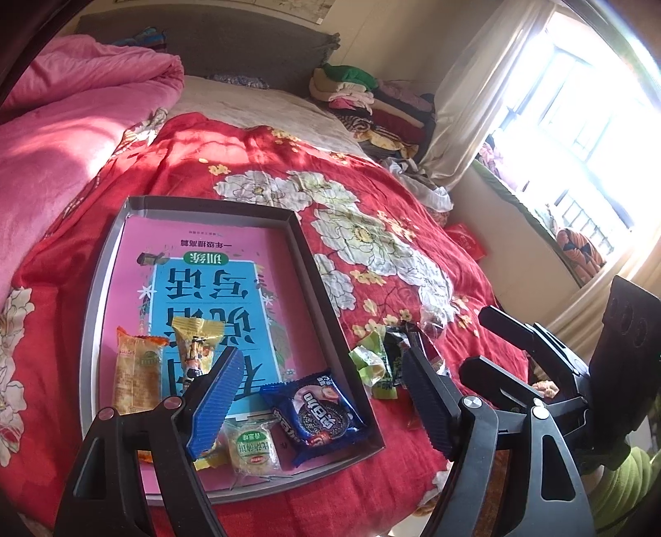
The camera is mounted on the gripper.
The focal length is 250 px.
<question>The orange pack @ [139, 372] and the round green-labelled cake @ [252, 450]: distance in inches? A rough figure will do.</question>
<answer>Estimated: 4 inches.</answer>
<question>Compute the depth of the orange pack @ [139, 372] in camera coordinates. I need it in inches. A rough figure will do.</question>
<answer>The depth is 5 inches.</answer>
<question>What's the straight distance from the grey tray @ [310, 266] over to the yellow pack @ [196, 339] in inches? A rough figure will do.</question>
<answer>That's roughly 6 inches.</answer>
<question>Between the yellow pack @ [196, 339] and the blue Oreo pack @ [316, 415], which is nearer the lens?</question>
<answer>Going with the yellow pack.</answer>
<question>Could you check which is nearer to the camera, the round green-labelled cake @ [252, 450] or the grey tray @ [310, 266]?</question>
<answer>It looks like the round green-labelled cake is nearer.</answer>
